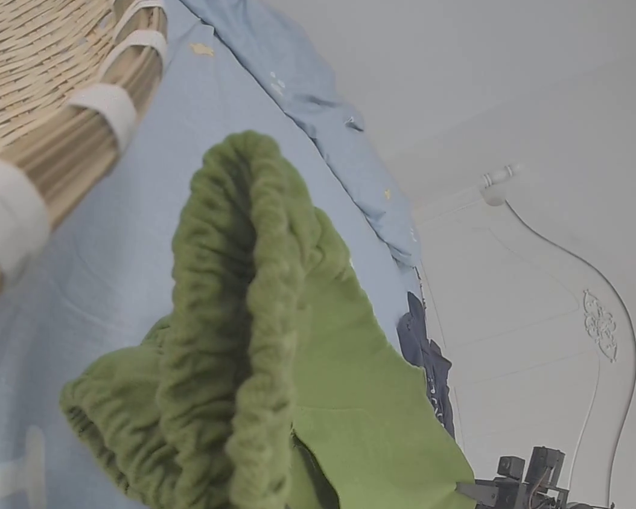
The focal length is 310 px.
more distant of point 387,256 / point 318,152 ... point 387,256
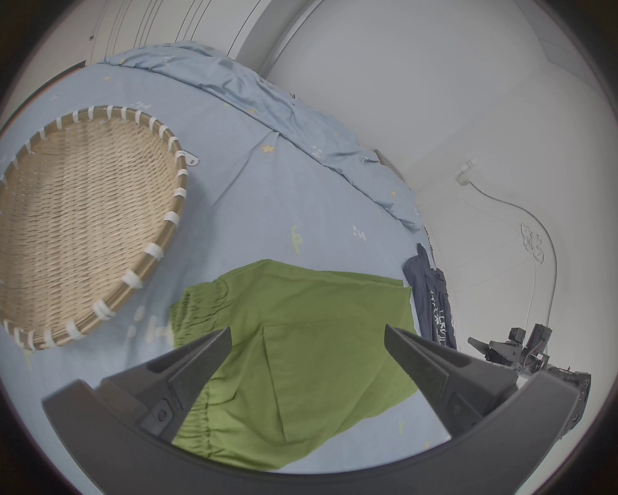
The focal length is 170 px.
more distant of point 327,216 / point 371,346 ... point 327,216
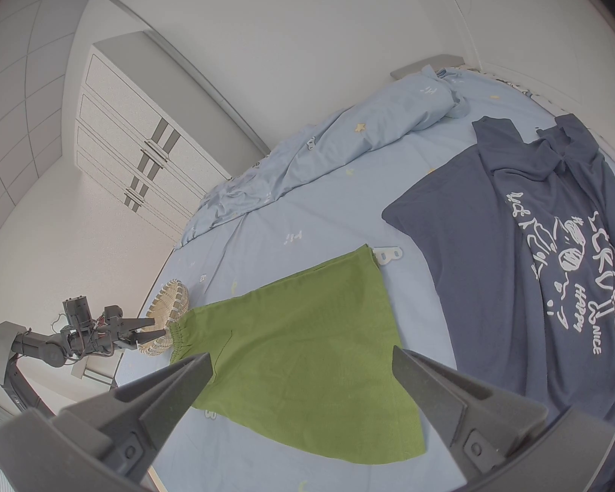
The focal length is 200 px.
more distant of point 375,185 / point 206,262 ... point 206,262
